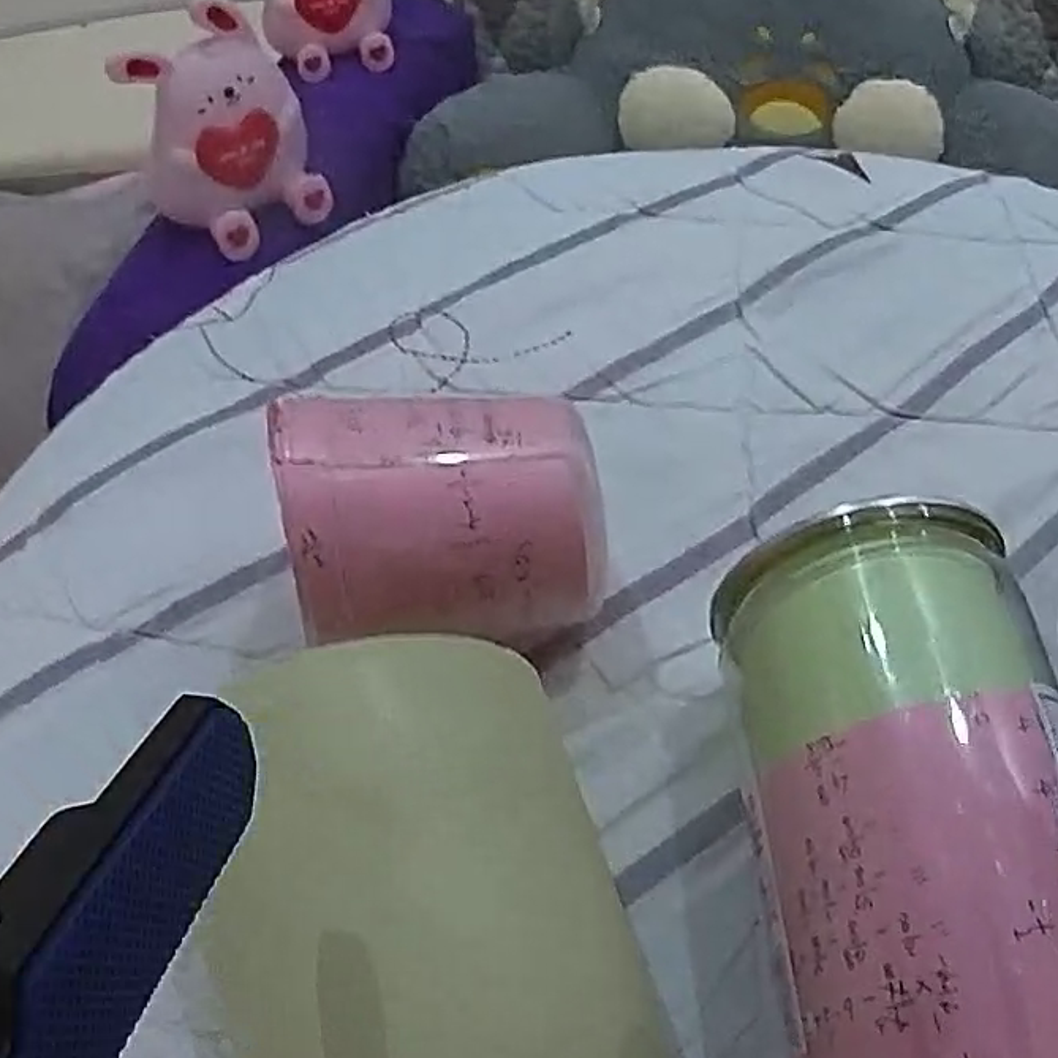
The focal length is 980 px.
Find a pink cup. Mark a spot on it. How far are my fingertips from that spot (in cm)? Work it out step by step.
Where the fingertips would meet: at (648, 676), depth ≈ 13.1 cm
Pink cup: at (435, 522), depth ≈ 19.7 cm
Forward = object depth - fingertip depth = 19.7 - 13.1 = 6.6 cm
Right of the fingertips ≈ -4.4 cm
Down from the fingertips ≈ -1.4 cm
Straight-line distance = √(forward² + right² + down²) = √(6.6² + (-4.4)² + (-1.4)²) = 8.1 cm
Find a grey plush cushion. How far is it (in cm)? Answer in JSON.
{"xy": [766, 64], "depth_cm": 76.9}
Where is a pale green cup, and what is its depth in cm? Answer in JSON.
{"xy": [435, 949], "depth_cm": 12.6}
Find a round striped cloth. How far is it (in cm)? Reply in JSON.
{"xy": [672, 317], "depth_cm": 32.0}
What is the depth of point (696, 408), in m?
0.293
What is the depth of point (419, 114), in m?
0.783
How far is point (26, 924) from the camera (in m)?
0.063
